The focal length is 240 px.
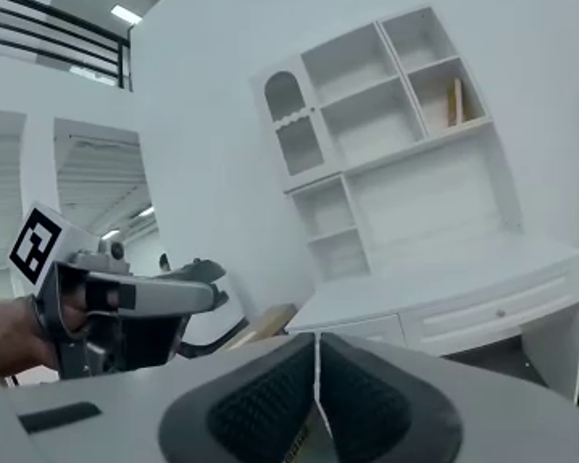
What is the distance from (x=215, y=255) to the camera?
1722mm

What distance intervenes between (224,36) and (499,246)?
7.037 ft

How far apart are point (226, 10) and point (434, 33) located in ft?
5.061

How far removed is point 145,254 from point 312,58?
3887mm

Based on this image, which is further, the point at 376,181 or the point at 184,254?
the point at 184,254

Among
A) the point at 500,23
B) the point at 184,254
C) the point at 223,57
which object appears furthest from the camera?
the point at 184,254

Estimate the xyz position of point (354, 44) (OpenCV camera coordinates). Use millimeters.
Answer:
(311, -955, 1013)

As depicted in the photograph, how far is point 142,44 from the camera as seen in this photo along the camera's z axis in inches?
74.72

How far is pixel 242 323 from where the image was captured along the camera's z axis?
4.922 ft

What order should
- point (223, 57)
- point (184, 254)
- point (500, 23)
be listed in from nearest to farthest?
1. point (500, 23)
2. point (223, 57)
3. point (184, 254)

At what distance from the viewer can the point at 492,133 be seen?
2.574ft

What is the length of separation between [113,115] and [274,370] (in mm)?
2506

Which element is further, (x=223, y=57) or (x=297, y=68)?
(x=223, y=57)

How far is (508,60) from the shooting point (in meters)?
0.803

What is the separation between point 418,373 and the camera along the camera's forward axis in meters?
0.064

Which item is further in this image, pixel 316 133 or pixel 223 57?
pixel 223 57

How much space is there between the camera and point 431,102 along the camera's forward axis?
3.389 feet

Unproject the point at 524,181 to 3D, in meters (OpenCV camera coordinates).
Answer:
(1.181, -0.234, 0.890)

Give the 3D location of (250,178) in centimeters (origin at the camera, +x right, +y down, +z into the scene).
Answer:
(-24.8, -33.4, 152.0)

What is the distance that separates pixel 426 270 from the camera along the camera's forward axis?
88.6 cm

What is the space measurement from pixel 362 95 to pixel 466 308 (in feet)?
3.235

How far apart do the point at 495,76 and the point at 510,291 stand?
3.676ft

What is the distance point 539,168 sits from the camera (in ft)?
2.767
